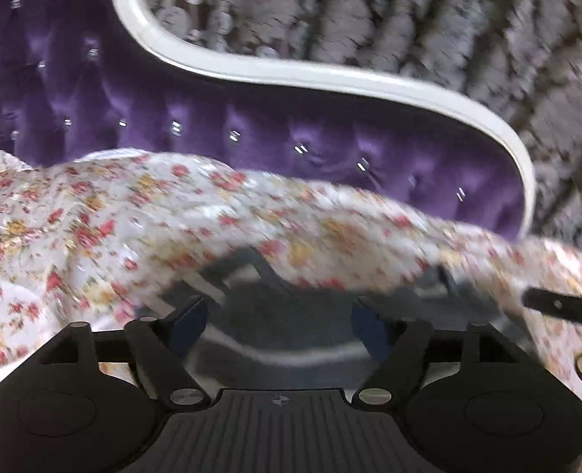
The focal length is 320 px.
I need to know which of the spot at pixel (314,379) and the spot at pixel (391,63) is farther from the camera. The spot at pixel (391,63), it's more distant.
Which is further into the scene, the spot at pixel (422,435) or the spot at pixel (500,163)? The spot at pixel (500,163).
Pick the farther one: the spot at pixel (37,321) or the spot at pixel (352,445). The spot at pixel (37,321) is more distant.
